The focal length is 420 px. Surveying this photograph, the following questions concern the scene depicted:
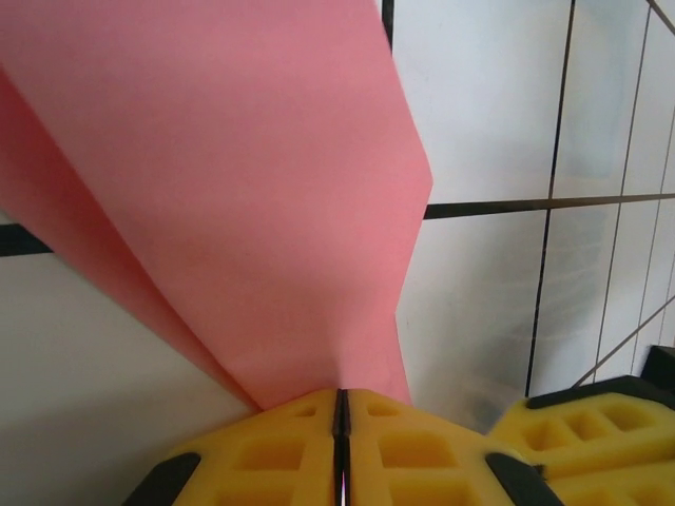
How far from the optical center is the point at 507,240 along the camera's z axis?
144 mm

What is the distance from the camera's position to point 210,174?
64 mm

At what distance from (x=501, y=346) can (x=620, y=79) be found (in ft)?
0.482

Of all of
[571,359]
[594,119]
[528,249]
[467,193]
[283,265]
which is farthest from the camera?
[571,359]

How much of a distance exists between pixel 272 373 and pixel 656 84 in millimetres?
285

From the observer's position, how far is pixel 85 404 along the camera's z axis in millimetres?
61

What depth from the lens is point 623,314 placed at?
0.900 ft

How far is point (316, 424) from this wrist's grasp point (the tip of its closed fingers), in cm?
2.2

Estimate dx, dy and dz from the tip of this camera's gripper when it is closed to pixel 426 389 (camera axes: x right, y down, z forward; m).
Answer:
(0.025, 0.005, 0.029)

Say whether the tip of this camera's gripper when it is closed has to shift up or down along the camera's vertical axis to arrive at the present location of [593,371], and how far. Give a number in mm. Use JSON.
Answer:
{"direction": "down", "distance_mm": 35}

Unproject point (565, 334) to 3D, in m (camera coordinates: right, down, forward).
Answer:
(0.112, 0.038, 0.201)

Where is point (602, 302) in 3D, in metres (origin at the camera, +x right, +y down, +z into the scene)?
(0.153, 0.027, 0.237)

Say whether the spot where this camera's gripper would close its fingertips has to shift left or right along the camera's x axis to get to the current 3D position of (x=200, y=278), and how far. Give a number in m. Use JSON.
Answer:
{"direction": "left", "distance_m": 0.023}

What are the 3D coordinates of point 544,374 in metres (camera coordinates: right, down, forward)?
(0.096, 0.055, 0.190)

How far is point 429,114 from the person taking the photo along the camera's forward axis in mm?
104

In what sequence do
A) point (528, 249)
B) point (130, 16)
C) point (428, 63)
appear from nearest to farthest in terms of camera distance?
point (130, 16) < point (428, 63) < point (528, 249)

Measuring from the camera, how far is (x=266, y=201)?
2.83 inches

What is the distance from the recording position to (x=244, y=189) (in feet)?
0.225

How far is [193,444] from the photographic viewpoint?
67mm

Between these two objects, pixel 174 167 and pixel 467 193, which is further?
pixel 467 193

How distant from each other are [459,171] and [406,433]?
7.5 centimetres

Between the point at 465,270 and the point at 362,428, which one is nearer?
the point at 362,428

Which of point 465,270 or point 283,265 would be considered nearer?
point 283,265

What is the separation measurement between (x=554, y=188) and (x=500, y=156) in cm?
4.7

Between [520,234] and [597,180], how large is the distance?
0.269 feet

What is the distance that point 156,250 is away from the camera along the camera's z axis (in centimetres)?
6.1

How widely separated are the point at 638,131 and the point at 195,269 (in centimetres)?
26.5
